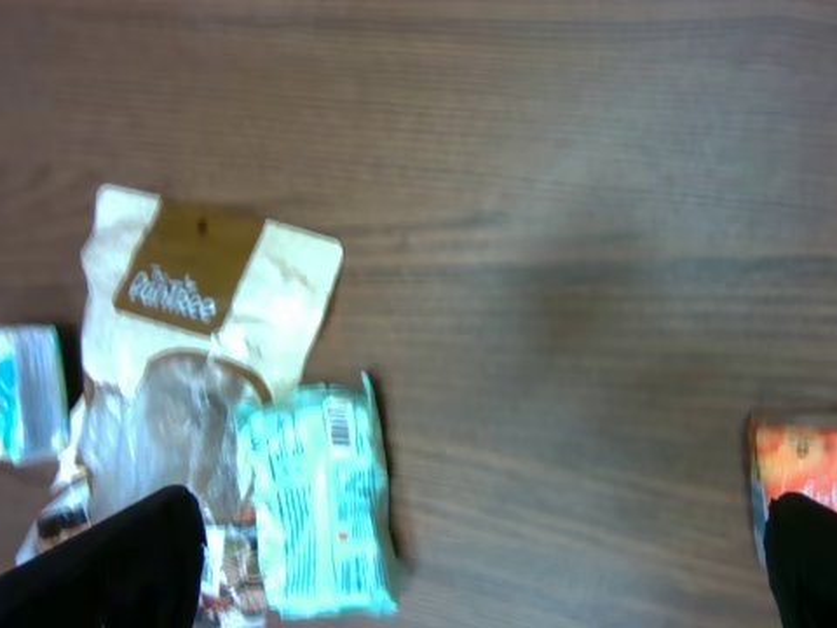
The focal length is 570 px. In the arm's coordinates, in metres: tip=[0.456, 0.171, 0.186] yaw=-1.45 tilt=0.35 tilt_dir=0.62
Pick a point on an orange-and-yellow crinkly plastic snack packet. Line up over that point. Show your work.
Orange-and-yellow crinkly plastic snack packet: pixel (822, 459)
Spot straight below the gripper: (565, 337)
Offset right in the picture ≈ 0.111 m
Offset up in the picture ≈ -0.043 m
Picture right, in the arm's axes = (cos(yaw), sin(yaw)) = (cos(-1.45), sin(-1.45)) = (0.121, -0.993)
Picture up, in the arm's axes = (-sin(yaw), cos(yaw)) = (0.993, 0.121)
Move = offset right · picture right + offset up · picture up = 0.111 · (0.121, -0.993) + (-0.043) · (0.993, 0.121) = (-0.029, -0.115) m
New position = tip + move = (0.456, 0.171) + (-0.029, -0.115) = (0.427, 0.056) m
Length of the move = √((-0.029)² + (-0.115)²) = 0.119 m
Lined up already (within 0.02 m)? 0.119 ≥ 0.02, so no
